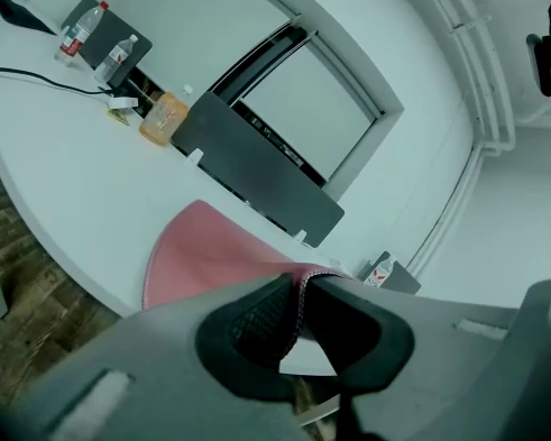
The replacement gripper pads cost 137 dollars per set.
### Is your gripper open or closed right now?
Closed, or nearly so.

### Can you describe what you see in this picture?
My gripper is at a pink cloth over a white table, with plastic bottles, an orange-tinted jar and dark grey panels along the table and a window in the white wall behind.

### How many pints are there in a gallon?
There are 8 pints in a gallon.

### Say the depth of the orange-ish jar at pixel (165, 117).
Depth: 39.4cm.

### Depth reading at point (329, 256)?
It's 92.7cm away.

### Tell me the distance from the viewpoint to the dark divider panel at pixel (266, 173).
It's about 63.7cm away.

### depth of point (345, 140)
That's 91.1cm.

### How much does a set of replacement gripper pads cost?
A set of replacement gripper pads costs 137 dollars.

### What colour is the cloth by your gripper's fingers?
The cloth is pink.

